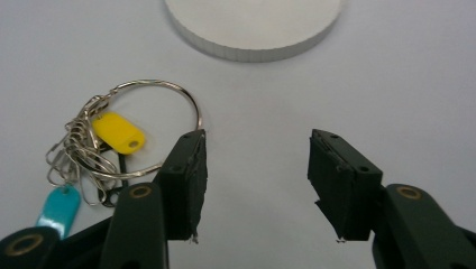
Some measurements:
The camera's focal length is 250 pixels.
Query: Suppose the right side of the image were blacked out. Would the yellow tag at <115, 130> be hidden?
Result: no
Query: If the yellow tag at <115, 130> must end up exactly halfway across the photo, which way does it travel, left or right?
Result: right
